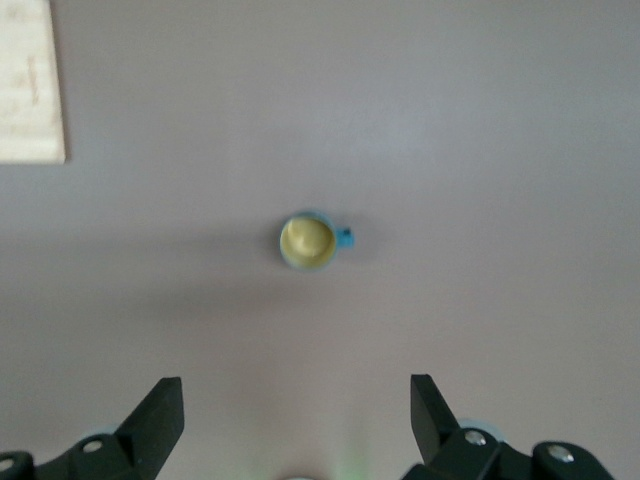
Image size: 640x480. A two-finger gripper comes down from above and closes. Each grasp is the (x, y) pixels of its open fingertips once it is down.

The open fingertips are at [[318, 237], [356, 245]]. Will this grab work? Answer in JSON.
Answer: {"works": true}

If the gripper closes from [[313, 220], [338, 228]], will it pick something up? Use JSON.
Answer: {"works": false, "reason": "too_narrow"}

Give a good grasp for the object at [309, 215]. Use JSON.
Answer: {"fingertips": [[313, 241], [342, 260]]}

